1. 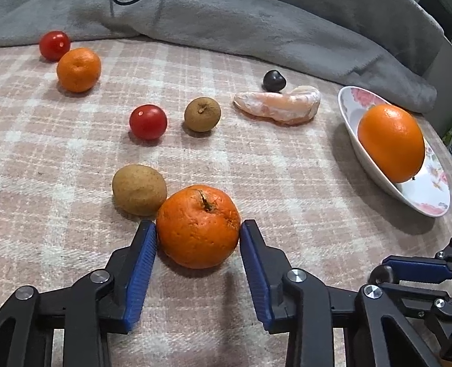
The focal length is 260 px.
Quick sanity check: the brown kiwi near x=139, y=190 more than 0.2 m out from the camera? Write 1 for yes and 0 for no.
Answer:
0
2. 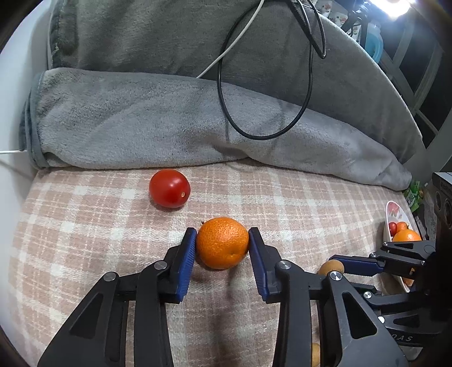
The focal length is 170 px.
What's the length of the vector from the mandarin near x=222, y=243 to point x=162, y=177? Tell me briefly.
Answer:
Estimated: 0.064 m.
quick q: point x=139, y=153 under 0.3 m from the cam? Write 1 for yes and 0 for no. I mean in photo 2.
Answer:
1
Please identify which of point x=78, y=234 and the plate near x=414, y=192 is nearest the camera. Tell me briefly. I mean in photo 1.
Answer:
Point x=78, y=234 is in front.
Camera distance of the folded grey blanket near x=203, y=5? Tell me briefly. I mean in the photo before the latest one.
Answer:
It's roughly 0.231 m from the lens.
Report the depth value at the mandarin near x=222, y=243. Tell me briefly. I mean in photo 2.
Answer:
Around 0.101 m.
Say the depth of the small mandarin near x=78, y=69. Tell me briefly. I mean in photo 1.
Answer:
The depth is 0.156 m.
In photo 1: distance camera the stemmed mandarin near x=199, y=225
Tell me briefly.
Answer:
Looks like 0.107 m.
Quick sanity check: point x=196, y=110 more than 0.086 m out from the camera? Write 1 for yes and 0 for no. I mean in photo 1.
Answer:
1
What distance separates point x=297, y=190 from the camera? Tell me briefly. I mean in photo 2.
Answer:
0.191 m or so.
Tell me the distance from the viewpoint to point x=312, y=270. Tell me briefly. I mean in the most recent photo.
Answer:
Close to 0.134 m.
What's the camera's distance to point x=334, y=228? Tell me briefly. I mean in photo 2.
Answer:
It's 0.172 m away.
